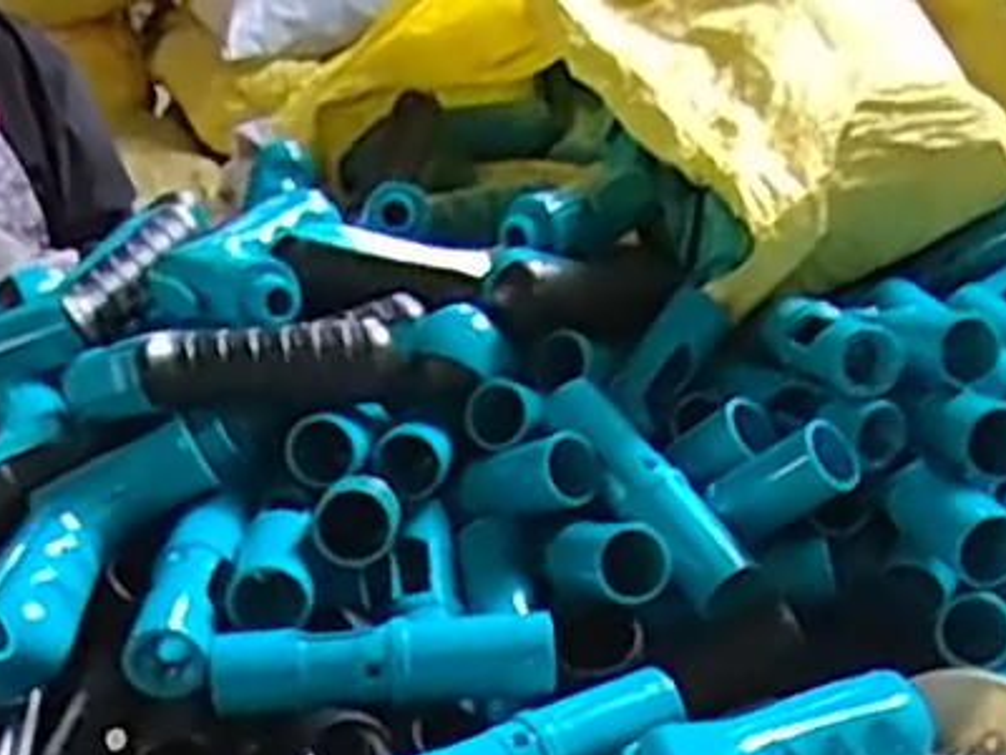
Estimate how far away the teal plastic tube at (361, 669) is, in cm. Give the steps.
Edges: (207, 671), (557, 653)
Real size ≈ 12.5 cm
Size in the image = √((557 − 207)² + (671 − 653)²) = 350 px
Focal length ≈ 1500 px
Depth = focal length × real size / size in the image = 1500 × 12.5 / 350 = 53.6 cm
